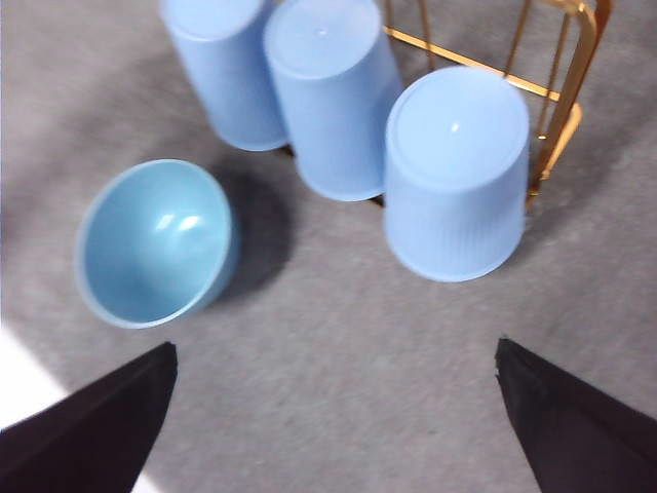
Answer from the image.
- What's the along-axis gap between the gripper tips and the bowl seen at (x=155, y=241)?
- 9.5 inches.
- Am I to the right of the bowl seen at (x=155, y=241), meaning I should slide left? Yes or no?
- Yes.
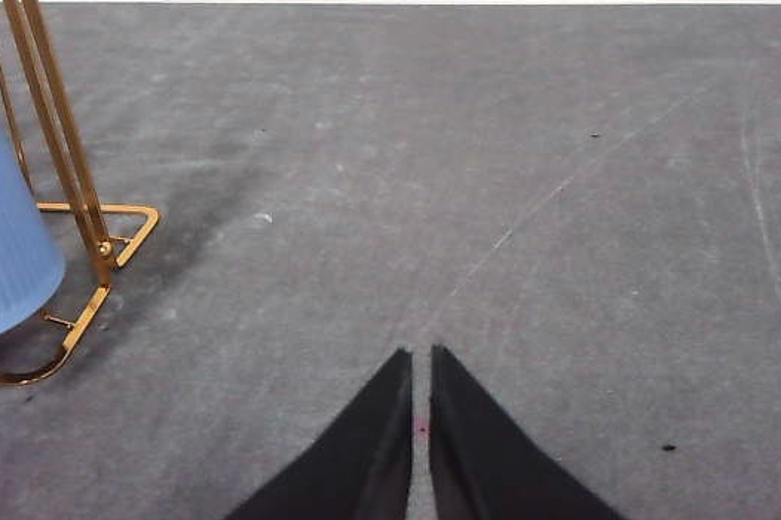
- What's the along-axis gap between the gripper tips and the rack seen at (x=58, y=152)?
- 6.6 inches.
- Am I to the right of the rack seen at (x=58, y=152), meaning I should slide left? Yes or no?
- Yes.
